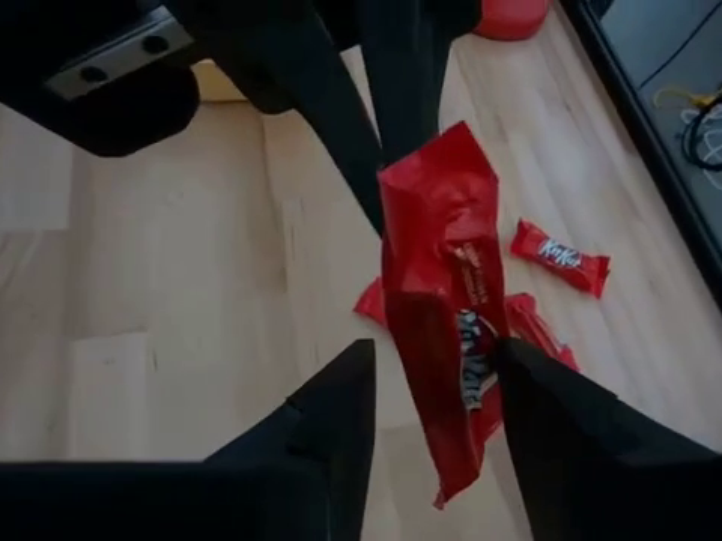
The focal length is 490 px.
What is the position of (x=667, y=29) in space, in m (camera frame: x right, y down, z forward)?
(1.438, -1.134, 2.220)

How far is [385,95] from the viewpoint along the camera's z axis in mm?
104

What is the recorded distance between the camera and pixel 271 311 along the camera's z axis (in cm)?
33.8

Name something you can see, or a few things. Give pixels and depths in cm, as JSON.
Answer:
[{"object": "red wrapped candy", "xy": [444, 256], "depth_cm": 9.2}]

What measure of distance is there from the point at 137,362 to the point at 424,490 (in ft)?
0.646

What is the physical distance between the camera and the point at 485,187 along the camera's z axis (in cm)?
9.3

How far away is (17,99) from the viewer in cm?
13.8

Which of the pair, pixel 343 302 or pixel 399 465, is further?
pixel 343 302

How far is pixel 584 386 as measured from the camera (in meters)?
0.076

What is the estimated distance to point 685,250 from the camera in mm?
453

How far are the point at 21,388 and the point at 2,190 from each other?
140mm

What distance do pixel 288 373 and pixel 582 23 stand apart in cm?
53.9

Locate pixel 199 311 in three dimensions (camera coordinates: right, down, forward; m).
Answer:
(-0.107, 0.028, 0.327)

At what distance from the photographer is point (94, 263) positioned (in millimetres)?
327

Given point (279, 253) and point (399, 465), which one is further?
point (279, 253)

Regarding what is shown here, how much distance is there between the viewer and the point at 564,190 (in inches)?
17.88

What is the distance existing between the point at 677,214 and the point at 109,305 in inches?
19.75

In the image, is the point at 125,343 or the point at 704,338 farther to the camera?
the point at 704,338
